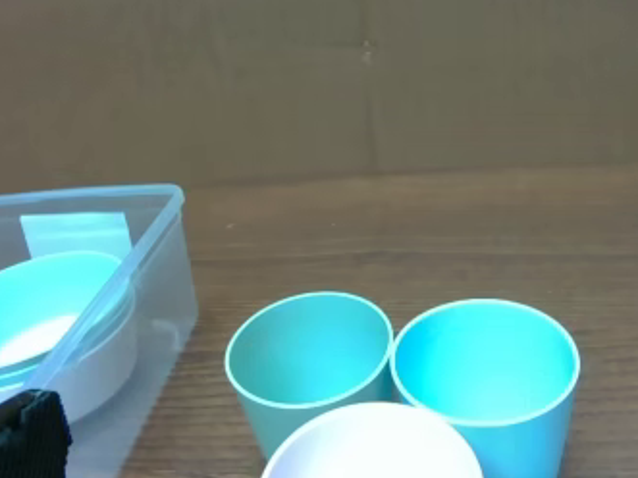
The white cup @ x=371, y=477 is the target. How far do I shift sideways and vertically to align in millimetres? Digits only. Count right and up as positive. 5, -113
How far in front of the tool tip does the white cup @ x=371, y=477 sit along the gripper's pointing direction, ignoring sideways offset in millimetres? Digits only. 90
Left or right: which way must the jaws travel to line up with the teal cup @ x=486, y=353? right
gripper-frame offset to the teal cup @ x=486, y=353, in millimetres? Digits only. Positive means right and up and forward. 61, -118, 166
